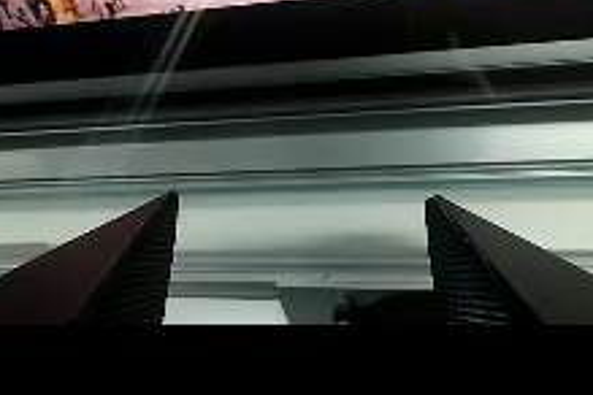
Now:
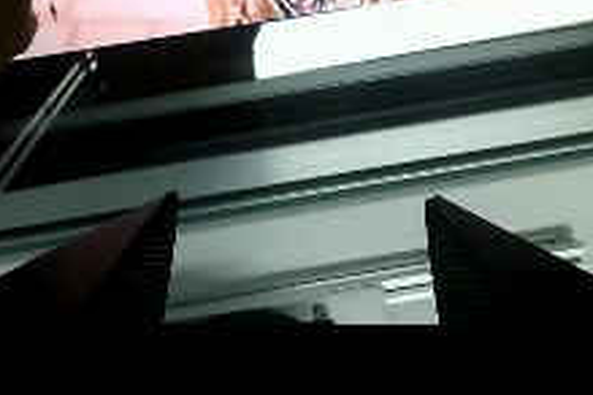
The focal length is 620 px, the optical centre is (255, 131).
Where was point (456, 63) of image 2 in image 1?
out of view
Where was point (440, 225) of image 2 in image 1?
on the gripper
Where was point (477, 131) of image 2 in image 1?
out of view
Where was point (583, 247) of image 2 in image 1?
out of view
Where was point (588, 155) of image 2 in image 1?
out of view
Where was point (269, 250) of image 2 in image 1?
hidden
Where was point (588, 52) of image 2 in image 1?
out of view
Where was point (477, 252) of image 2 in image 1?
on the gripper
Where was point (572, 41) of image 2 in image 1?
out of view
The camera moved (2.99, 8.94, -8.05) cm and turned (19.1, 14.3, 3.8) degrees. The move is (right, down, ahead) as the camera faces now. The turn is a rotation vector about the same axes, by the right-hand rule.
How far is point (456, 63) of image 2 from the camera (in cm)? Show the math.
In image 1: out of view, so can't triangulate
Depth by eye: about 38.7 cm
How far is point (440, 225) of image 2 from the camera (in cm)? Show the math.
In image 1: it moves with the camera, so can't triangulate
Depth by eye: about 15.3 cm
